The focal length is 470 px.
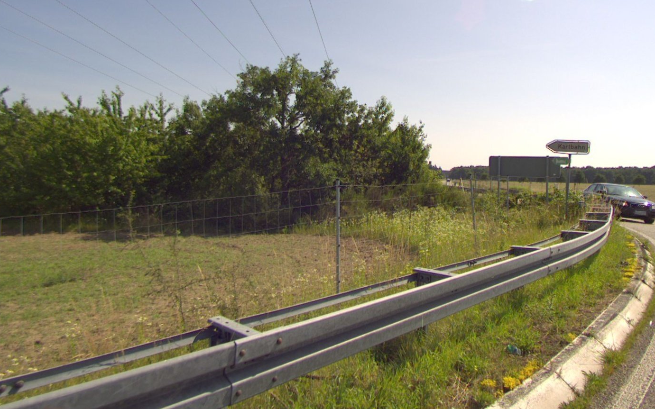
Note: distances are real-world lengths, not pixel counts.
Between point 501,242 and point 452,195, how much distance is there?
1194 centimetres

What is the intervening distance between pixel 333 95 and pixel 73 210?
13.2m

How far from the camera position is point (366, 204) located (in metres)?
20.8

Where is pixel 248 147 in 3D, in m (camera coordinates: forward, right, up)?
(22.84, -3.86, 2.67)

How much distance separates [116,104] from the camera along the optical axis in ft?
66.8

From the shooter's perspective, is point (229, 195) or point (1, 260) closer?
point (1, 260)

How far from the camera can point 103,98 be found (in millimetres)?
20090

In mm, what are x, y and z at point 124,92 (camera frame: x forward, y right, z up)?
(20498, -8964, 4769)

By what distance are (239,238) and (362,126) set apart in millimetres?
9299

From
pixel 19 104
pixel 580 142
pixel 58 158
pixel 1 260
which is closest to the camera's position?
pixel 1 260

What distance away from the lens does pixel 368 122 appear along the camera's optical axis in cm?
2339

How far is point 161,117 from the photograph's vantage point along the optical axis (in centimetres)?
2273

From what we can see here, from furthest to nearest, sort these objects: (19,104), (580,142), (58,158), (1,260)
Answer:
(19,104)
(58,158)
(580,142)
(1,260)

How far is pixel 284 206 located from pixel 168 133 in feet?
33.4

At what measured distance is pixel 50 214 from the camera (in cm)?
2144

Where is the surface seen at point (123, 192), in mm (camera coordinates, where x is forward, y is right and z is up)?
(20096, -8685, 515)

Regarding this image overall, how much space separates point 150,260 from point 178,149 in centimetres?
1367

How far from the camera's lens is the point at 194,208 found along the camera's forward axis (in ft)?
71.2

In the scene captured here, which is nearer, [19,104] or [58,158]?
[58,158]

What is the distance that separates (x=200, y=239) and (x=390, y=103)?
42.8 ft

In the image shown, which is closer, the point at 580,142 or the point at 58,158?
the point at 580,142

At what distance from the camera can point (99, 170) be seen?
19.6 metres

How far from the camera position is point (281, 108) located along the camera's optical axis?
71.3 feet
